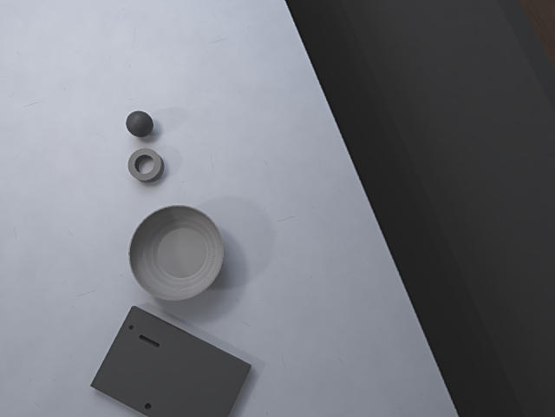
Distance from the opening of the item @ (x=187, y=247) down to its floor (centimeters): 3.7
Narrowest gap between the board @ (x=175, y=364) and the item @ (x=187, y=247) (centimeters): 4.1
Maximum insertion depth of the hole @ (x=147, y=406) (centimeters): 0.8
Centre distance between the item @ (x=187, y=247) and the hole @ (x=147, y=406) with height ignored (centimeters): 23.1
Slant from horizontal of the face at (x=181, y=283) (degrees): 32
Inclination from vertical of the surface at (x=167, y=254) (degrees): 90
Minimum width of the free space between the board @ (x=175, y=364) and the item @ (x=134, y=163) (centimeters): 19.9
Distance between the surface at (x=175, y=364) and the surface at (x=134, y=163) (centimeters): 32.2
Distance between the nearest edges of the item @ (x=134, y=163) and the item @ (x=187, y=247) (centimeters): 6.2
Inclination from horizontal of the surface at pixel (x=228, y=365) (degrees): 0
